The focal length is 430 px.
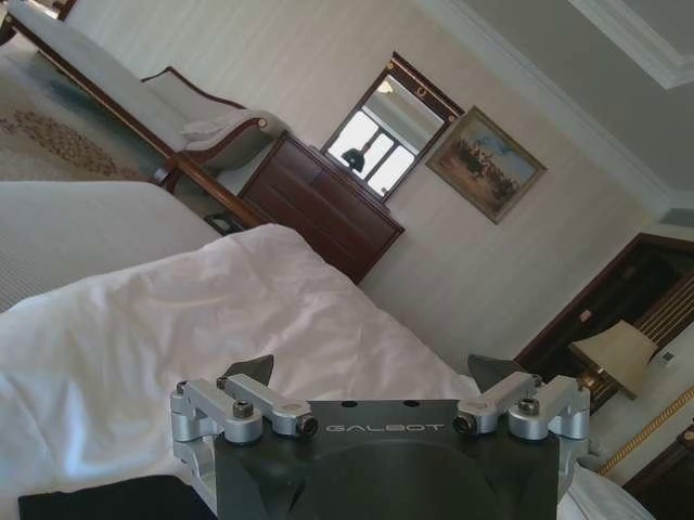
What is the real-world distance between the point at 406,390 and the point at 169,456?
804 millimetres

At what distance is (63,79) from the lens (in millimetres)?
3357

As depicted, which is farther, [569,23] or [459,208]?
[459,208]

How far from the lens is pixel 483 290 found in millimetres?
3785

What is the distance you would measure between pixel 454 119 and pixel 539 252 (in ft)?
4.441

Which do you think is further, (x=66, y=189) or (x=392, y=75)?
(x=392, y=75)

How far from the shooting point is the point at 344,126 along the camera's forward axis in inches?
139.17

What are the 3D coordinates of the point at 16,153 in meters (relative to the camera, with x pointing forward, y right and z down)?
(2.042, -1.606, -0.551)

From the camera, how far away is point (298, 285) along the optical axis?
132.7 centimetres

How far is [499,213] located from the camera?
3.647 meters

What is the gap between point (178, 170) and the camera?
5.847 ft

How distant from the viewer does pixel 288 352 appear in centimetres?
89.0

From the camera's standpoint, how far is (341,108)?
3.559 meters

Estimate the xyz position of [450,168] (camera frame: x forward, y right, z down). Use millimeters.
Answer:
(3598, 848, -831)

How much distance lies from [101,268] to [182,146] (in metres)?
2.226

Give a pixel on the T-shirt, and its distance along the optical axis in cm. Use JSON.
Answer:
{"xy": [99, 499], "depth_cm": 40.4}

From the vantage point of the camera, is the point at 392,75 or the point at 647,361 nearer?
the point at 647,361

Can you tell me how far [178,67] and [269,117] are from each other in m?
1.272
